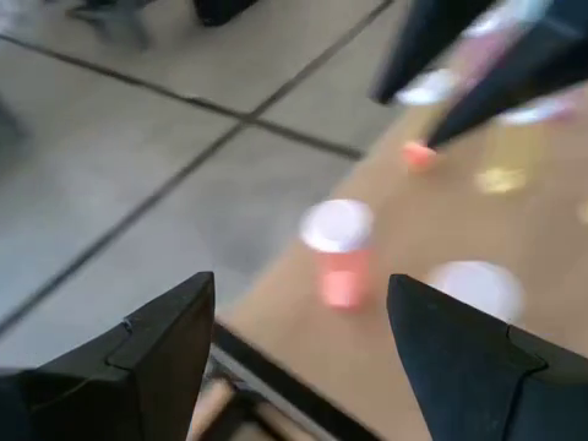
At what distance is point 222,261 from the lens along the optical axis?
1514mm

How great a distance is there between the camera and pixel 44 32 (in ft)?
12.087

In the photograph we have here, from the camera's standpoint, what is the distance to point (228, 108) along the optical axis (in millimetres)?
2266

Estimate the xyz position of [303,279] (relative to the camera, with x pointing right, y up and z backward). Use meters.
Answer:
(0.005, -0.035, -0.231)

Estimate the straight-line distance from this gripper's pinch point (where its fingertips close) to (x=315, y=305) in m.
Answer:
0.113

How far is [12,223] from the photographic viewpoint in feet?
6.201

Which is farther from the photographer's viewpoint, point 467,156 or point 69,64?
point 69,64

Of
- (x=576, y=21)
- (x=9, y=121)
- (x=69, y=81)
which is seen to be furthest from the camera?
(x=69, y=81)

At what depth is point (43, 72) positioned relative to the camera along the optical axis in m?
3.073

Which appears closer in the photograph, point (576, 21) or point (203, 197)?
point (576, 21)

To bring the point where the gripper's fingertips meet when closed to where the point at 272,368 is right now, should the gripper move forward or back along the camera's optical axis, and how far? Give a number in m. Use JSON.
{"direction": "forward", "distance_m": 0.083}

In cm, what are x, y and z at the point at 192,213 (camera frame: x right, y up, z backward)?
(-44.7, 2.9, -172.6)

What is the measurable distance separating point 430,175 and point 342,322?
0.123 m

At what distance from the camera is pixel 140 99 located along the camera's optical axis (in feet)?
8.234

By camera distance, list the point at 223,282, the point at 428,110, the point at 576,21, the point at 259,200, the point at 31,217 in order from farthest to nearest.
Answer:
the point at 31,217 > the point at 259,200 > the point at 223,282 > the point at 428,110 > the point at 576,21

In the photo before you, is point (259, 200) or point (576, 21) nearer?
point (576, 21)

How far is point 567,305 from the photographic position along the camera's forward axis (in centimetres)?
19.8

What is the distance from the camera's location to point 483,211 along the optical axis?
0.245 m

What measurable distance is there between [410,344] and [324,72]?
243.8cm

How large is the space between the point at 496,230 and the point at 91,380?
0.237 m

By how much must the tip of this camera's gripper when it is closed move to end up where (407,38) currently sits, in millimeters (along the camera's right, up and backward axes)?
(44, 98, -62)

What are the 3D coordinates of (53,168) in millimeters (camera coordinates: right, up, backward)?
(-1356, 293, -2152)

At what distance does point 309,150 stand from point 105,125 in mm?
1335

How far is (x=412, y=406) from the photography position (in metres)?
0.178

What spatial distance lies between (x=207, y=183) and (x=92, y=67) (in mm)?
1915

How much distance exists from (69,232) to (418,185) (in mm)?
1888

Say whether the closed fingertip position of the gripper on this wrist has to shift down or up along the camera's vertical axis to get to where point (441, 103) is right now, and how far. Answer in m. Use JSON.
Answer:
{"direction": "up", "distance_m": 0.092}
